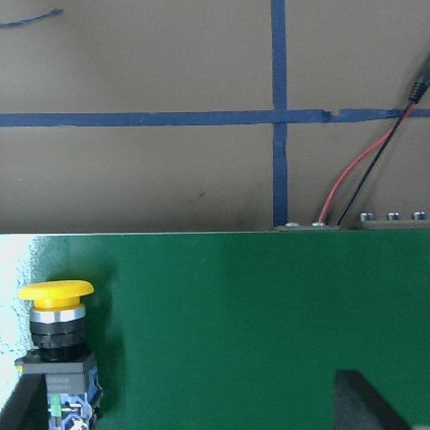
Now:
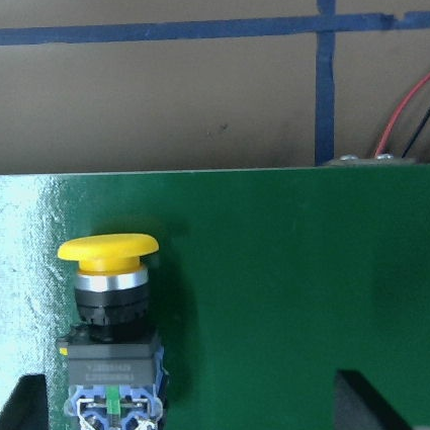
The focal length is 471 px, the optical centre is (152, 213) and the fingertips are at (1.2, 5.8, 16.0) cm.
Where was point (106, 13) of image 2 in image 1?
[110, 104]
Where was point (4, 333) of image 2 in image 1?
out of view
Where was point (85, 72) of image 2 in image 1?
[90, 149]
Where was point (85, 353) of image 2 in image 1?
[36, 370]
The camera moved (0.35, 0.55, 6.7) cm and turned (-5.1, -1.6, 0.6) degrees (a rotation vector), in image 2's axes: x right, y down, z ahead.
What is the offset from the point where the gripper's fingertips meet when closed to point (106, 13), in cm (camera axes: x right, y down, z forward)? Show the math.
Match in image 1: (110, 104)
Lens distortion: small
Corrected for the turn = (110, 104) rotated by (5.1, 1.6, -0.6) degrees = (121, 59)
Shift in y = 59 - 13 = 46 px
Pixels from centre = 59 - 213 = -154 px
Depth = (focal length * move down - pixels from centre * move ahead) / shift = (471 * 0.55 - (-154) * 6.7) / 46 = (259.05 - (-1031.8)) / 46 = 1290.85 / 46 = 28.1 cm
Right of the camera = (x - centre x) * depth / focal length = (106 - 152) * 28.1 / 471 = -2.7 cm
Down from the camera = (y - centre y) * depth / focal length = (13 - 213) * 28.1 / 471 = -11.9 cm
Offset = (right, down, depth) - fingertips = (-2.7, -11.9, 28.1) - (1.2, 5.8, 16.0) = (-3.9, -17.7, 12.1) cm
Would the fingertips close on that exact spot? no
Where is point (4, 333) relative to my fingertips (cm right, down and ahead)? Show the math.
Match in image 1: out of view, so can't triangulate
Estimated depth ≈ 21.1 cm
Right of the camera = (x - centre x) * depth / focal length = (4 - 152) * 21.1 / 471 = -6.6 cm
Down from the camera = (y - centre y) * depth / focal length = (333 - 213) * 21.1 / 471 = 5.4 cm
Offset = (right, down, depth) - fingertips = (-6.6, 5.4, 21.1) - (1.2, 5.8, 16.0) = (-7.8, -0.4, 5.1) cm
Would the fingertips close on that exact spot? no
